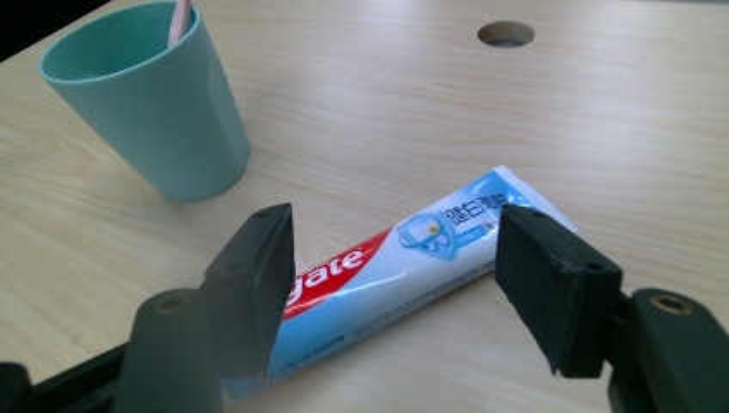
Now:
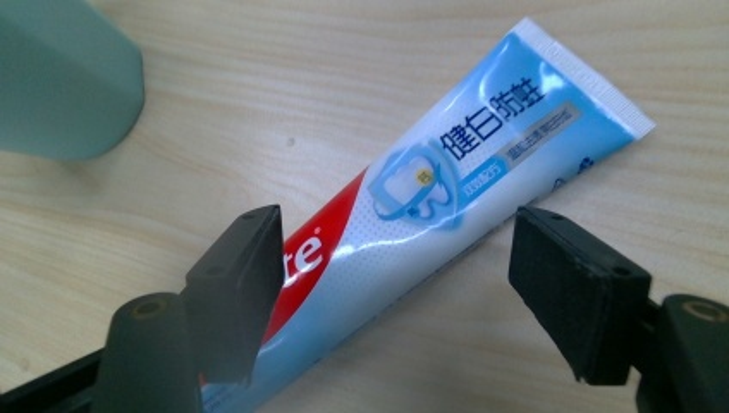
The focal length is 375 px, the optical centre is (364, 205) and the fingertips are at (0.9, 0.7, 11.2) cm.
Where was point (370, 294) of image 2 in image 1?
[390, 292]
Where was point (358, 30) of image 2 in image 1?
[398, 158]
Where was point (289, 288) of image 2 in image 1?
[336, 276]
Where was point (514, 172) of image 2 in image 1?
[490, 236]
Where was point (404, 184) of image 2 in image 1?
[421, 231]
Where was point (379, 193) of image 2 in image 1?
[403, 233]
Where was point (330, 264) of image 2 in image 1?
[367, 265]
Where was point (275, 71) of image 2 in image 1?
[339, 171]
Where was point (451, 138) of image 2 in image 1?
[452, 212]
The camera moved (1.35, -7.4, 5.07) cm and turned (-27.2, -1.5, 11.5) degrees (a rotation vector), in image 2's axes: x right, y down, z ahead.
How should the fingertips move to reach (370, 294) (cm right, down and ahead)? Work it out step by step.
Same point in image 1: (390, 292)
Lens distortion: small
Corrected for the turn = (390, 292) rotated by (27.2, 1.5, -11.5) degrees = (399, 104)
Disparity in y = 104 - 294 = -190 px
Pixels from centre = 104 - 205 = -101 px
Depth = (focal length · move down - pixels from centre · move ahead) / disparity = (375 · (-7.4) - (-101) · 5.07) / (-190) = (-2775 - (-512.07)) / (-190) = -2262.93 / (-190) = 11.9 cm
Right of the camera = (x - centre x) · depth / focal length = (370 - 364) · 11.9 / 375 = 0.2 cm
Down from the camera = (y - centre y) · depth / focal length = (294 - 205) · 11.9 / 375 = 2.8 cm
From the fingertips = (right, down, depth) - fingertips = (0.2, 2.8, 11.9) - (0.9, 0.7, 11.2) = (-0.7, 2.1, 0.7) cm
Is that point where the fingertips would close? no
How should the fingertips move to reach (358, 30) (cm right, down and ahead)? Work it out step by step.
Same point in image 1: (398, 158)
Lens distortion: small
Corrected for the turn = (398, 158) rotated by (27.2, 1.5, -11.5) degrees = (383, -59)
Disparity in y = -59 - 30 = -89 px
Pixels from centre = -59 - 205 = -264 px
Depth = (focal length · move down - pixels from centre · move ahead) / disparity = (375 · (-7.4) - (-264) · 5.07) / (-89) = (-2775 - (-1338.48)) / (-89) = -1436.52 / (-89) = 16.1 cm
Right of the camera = (x - centre x) · depth / focal length = (358 - 364) · 16.1 / 375 = -0.3 cm
Down from the camera = (y - centre y) · depth / focal length = (30 - 205) · 16.1 / 375 = -7.5 cm
From the fingertips = (right, down, depth) - fingertips = (-0.3, -7.5, 16.1) - (0.9, 0.7, 11.2) = (-1.2, -8.2, 4.9) cm
Is that point where the fingertips would close? no
